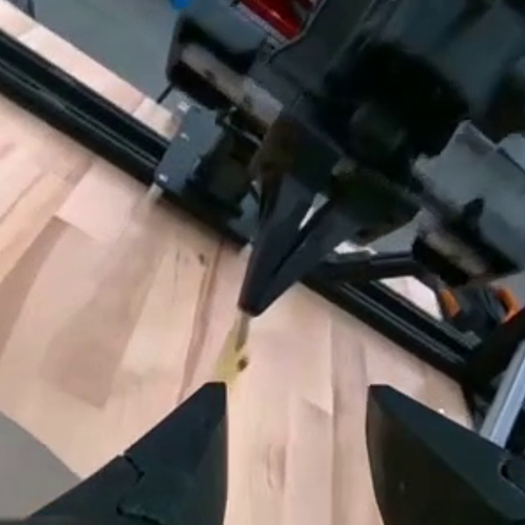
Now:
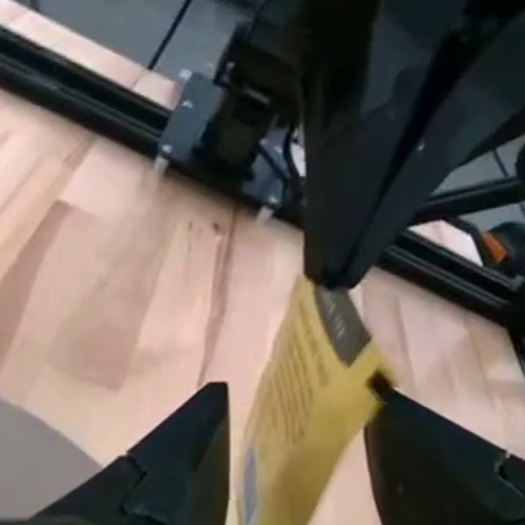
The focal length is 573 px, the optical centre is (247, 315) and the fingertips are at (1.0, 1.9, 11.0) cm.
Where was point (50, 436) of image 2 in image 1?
[35, 448]
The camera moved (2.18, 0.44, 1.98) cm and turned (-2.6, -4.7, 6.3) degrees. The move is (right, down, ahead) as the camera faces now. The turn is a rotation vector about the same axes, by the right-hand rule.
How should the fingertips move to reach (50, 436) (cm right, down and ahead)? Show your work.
Same point in image 1: (35, 448)
Lens distortion: small
With the camera's turn undone = (35, 448) rotated by (2.6, 4.7, -6.3) degrees = (102, 437)
Disparity in x = 102 − 50 = 52 px
Pixels from centre = 102 − 247 = -145 px
Depth = (focal length × move right − pixels from centre × move ahead) ÷ disparity = (573 × 2.18 − (-145) × 1.98) ÷ 52 = (1249.14 − (-287.1)) ÷ 52 = 1536.24 ÷ 52 = 29.5 cm
Right of the camera = (x − centre x) × depth ÷ focal length = (50 − 247) × 29.5 ÷ 573 = -10.1 cm
Down from the camera = (y − centre y) × depth ÷ focal length = (436 − 315) × 29.5 ÷ 573 = 6.2 cm
From the fingertips = (right, down, depth) − fingertips = (-10.1, 6.2, 29.5) − (1.0, 1.9, 11.0) = (-11.1, 4.3, 18.5) cm
Between the fingers? no
